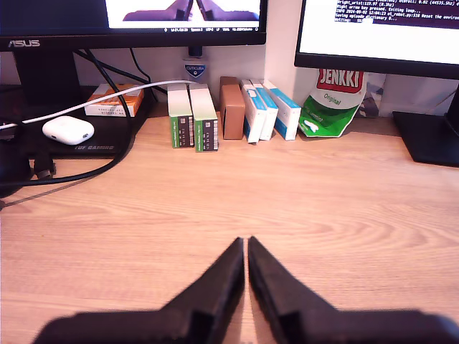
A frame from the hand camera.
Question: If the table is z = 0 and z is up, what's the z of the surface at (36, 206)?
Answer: The surface at (36, 206) is 0 millimetres above the table.

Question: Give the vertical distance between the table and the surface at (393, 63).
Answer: The surface at (393, 63) is 122 millimetres above the table.

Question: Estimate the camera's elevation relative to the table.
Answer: The camera is 215 millimetres above the table.

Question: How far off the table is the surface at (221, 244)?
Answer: Measured up from the table, the surface at (221, 244) is at 0 millimetres.

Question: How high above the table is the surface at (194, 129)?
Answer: The surface at (194, 129) is 33 millimetres above the table.

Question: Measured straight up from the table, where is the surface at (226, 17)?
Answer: Relative to the table, the height of the surface at (226, 17) is 161 millimetres.

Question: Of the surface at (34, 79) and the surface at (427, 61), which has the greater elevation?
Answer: Of the surface at (34, 79) and the surface at (427, 61), the surface at (427, 61) is higher.

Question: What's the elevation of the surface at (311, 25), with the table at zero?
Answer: Relative to the table, the height of the surface at (311, 25) is 160 millimetres.

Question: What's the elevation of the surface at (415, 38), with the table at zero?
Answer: The surface at (415, 38) is 154 millimetres above the table.

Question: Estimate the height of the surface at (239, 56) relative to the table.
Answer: The surface at (239, 56) is 91 millimetres above the table.

